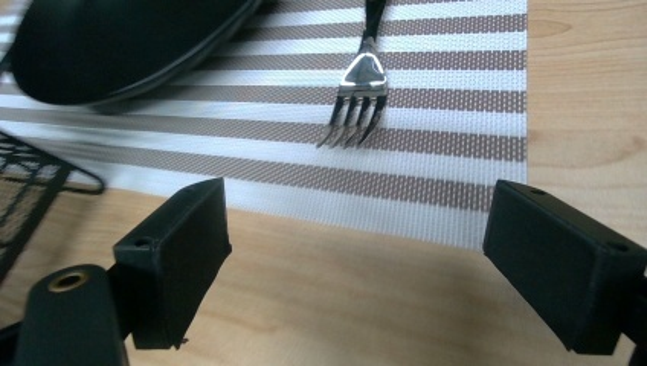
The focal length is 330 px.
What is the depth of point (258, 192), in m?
0.156
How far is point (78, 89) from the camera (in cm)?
20.6
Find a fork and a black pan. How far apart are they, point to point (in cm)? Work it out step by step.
Fork: at (362, 90), depth ≈ 16.0 cm
Black pan: at (98, 49), depth ≈ 23.0 cm
Offset in the image plane ≈ 18.3 cm
Depth offset = 23.0 - 16.0 = 7.0 cm
Distance = sqrt(offset in the image plane^2 + depth offset^2) = sqrt(18.3^2 + 7.0^2) = 19.6 cm
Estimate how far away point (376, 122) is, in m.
0.153
